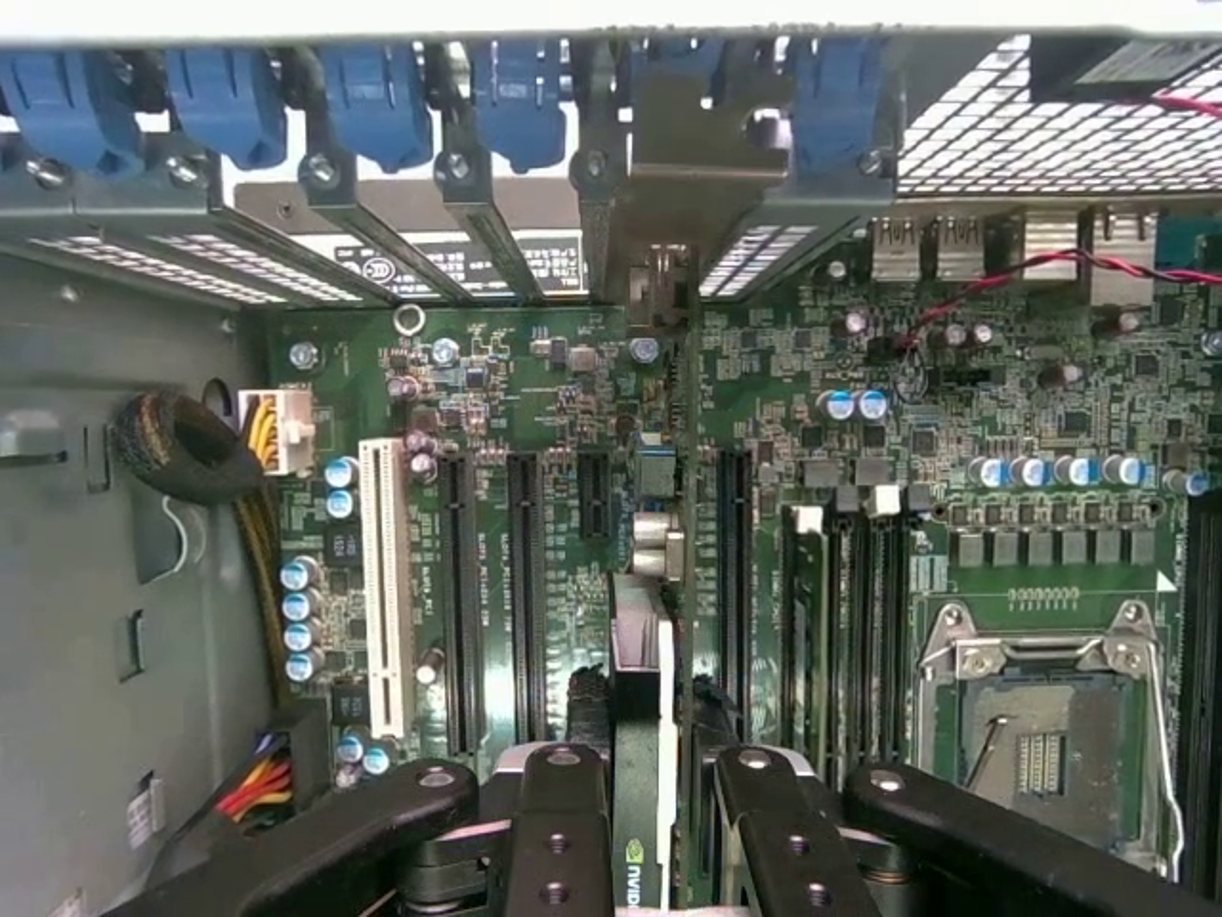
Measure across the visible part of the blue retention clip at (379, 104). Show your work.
Real size ≈ 1.2 cm
Edge pixels: (333, 116), (420, 94)
Size in pixels = sqrt((420 - 333)^2 + (116 - 94)^2) = 90 px
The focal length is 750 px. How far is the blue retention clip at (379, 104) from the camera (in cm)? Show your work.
Depth = focal length * real size / size in pixels = 750 * 1.2 / 90 = 10.0 cm
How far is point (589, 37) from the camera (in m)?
0.07
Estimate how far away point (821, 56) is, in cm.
9.5
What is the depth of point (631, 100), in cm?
10.7
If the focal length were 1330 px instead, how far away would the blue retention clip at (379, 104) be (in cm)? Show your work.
Depth = focal length * real size / size in pixels = 1330 * 1.2 / 90 = 17.7 cm
